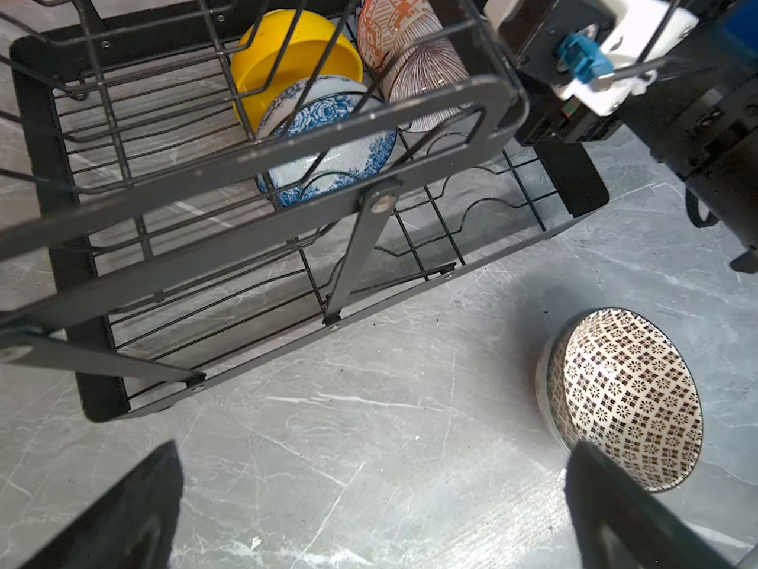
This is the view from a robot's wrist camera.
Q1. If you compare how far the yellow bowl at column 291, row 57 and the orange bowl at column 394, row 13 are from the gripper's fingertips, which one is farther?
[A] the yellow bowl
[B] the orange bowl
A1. B

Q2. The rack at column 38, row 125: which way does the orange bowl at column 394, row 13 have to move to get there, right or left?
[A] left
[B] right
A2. A

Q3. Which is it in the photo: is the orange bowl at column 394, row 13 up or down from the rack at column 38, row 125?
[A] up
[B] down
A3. A

